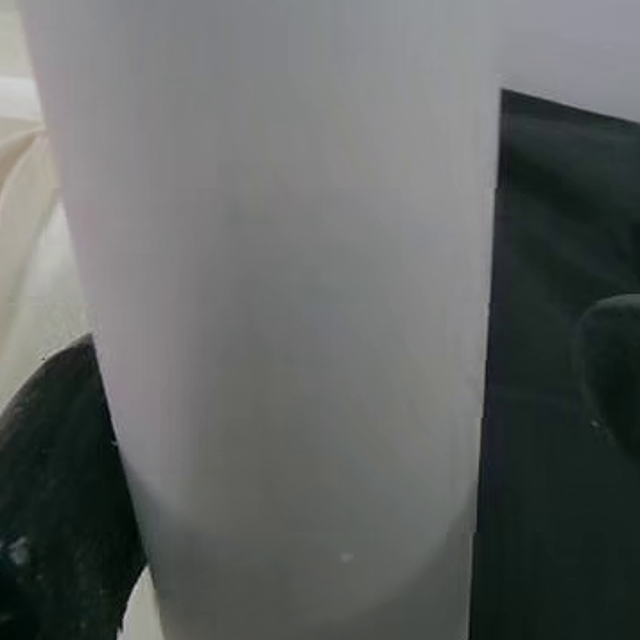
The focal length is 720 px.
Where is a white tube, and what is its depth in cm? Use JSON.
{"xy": [257, 18], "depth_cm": 5.3}
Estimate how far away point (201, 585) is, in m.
0.070
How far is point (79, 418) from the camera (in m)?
0.068
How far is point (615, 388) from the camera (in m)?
0.088
